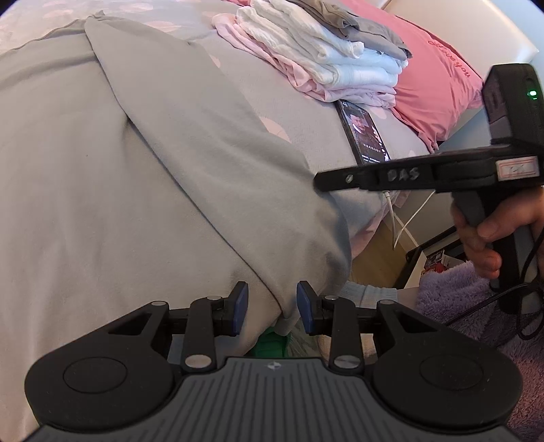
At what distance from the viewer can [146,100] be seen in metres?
0.196

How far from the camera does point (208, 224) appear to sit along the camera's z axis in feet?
0.578

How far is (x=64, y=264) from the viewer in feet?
0.373

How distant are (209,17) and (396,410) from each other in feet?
1.970

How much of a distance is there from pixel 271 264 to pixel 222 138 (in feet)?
0.391

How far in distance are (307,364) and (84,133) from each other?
0.219 m

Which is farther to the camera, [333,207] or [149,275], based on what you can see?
[333,207]

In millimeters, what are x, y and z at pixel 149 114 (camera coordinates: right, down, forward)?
(-110, -100, 189)

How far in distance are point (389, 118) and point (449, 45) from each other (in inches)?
17.35

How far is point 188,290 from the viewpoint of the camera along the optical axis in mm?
150

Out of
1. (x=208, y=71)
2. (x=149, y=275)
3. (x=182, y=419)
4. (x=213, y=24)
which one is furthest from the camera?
(x=213, y=24)

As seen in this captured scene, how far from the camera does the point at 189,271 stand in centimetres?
15.6

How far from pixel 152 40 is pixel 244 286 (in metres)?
0.346

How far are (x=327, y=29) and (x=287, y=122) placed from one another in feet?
0.527

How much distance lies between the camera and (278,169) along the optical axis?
22.8 centimetres

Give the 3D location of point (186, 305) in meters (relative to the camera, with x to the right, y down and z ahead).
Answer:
(-0.054, 0.049, 0.146)

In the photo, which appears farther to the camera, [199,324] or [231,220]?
[231,220]

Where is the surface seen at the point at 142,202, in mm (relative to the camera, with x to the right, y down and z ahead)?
(-90, -17, 158)

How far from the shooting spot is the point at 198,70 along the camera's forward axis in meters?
0.254

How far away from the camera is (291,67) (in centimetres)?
33.1

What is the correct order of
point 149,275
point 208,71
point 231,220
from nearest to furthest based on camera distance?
1. point 149,275
2. point 231,220
3. point 208,71

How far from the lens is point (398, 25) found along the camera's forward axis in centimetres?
48.6

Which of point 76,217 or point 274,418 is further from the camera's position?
point 76,217
